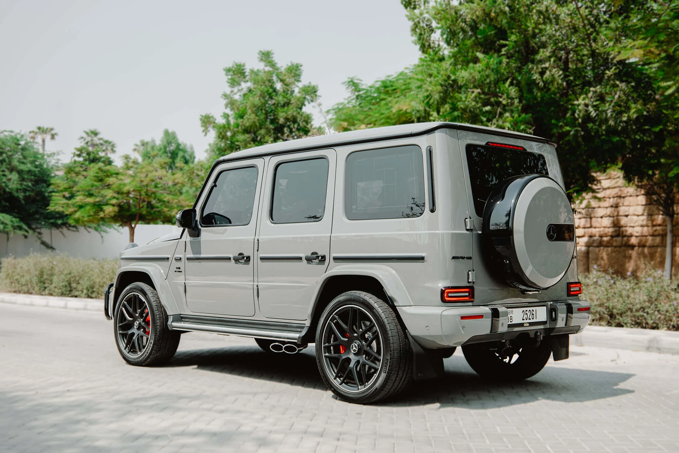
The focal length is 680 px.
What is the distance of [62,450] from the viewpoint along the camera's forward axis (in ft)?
14.0

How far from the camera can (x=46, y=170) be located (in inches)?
1314

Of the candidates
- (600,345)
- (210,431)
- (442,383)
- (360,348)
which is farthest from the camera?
(600,345)

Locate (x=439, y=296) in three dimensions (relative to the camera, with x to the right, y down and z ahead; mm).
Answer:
(752, 524, 5133)

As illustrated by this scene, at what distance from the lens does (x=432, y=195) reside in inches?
208

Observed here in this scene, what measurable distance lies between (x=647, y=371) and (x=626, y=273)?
1228 cm

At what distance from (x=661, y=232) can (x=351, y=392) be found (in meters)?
15.4

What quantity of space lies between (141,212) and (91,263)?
914 centimetres

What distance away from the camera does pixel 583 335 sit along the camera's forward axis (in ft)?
31.1

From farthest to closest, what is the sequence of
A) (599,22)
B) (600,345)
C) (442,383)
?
(599,22) → (600,345) → (442,383)

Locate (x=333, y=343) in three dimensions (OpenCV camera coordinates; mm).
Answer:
(-50, 989, 5773)

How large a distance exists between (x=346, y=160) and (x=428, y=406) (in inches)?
86.2

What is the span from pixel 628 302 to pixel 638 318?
0.28 meters

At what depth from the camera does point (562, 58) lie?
13.5 meters

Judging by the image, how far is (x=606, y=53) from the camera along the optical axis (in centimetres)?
1324

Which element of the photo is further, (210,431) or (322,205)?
(322,205)

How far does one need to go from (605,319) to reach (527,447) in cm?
673

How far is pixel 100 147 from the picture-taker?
55719 mm

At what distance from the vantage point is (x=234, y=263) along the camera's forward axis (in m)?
6.67

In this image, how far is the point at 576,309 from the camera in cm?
605

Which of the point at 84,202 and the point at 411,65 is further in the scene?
the point at 84,202

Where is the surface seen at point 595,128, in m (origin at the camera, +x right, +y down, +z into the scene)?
(5.08, -1.94, 13.50)

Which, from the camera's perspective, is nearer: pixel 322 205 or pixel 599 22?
pixel 322 205
